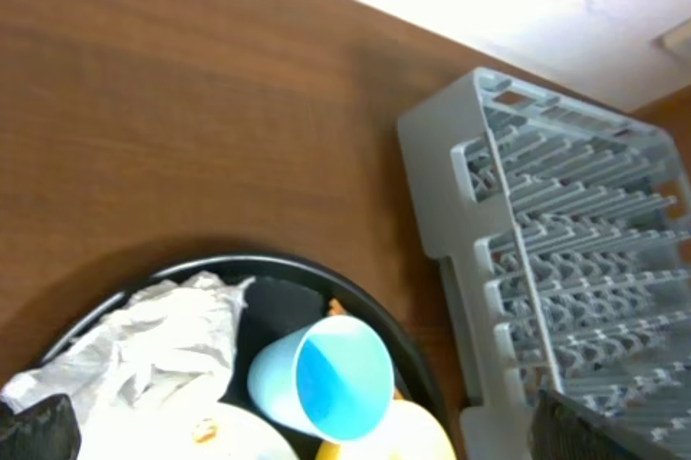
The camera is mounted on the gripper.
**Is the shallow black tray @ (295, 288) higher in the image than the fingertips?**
Yes.

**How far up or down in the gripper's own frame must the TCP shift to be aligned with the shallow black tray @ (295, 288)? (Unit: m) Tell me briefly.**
Move the gripper 0.121 meters down.

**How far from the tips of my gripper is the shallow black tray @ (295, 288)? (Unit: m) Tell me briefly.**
The fingertips are 0.284 meters from the shallow black tray.

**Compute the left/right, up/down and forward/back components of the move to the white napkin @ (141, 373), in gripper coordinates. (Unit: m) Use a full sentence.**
You'd move 0.093 meters to the left, 0.105 meters down and 0.135 meters forward.

